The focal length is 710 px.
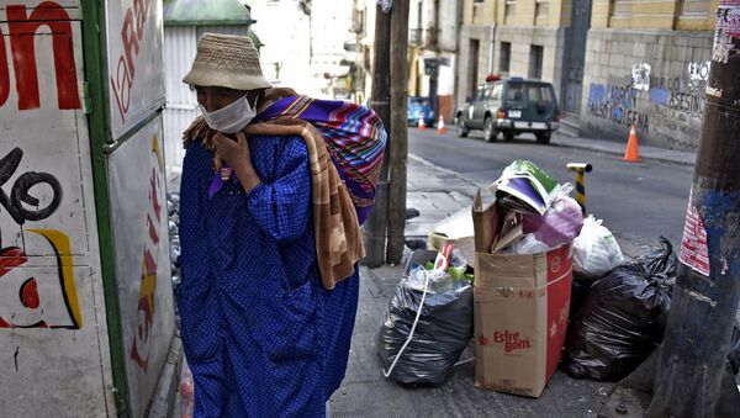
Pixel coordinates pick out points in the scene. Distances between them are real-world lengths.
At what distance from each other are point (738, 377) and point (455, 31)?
31.4 meters

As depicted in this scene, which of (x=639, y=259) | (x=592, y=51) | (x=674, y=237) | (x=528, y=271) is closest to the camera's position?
(x=528, y=271)

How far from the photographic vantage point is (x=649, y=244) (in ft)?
23.3

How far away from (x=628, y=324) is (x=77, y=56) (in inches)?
117

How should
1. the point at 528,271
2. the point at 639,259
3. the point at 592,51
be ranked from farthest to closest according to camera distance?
1. the point at 592,51
2. the point at 639,259
3. the point at 528,271

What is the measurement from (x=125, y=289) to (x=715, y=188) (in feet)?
8.19

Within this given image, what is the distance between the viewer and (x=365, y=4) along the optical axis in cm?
4650

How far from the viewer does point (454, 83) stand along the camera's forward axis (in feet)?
112

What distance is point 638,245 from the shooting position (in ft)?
23.2

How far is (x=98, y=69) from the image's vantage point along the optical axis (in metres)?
2.42

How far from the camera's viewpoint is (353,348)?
4.39 m

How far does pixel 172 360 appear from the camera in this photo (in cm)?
373

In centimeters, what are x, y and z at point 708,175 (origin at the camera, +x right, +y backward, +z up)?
(147, -311, 14)

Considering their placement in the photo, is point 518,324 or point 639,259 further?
point 639,259

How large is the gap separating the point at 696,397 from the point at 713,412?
0.45 feet

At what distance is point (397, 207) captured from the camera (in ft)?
19.4

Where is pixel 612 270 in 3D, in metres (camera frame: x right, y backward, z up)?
(1.37, -4.05, -0.35)

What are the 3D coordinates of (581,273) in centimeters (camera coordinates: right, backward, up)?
(121, -410, -37)

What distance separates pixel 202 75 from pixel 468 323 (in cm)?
211

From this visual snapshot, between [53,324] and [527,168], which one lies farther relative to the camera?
[527,168]

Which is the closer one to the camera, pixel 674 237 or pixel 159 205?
pixel 159 205

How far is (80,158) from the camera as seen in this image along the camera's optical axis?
8.09 ft

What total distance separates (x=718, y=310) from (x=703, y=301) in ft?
0.23
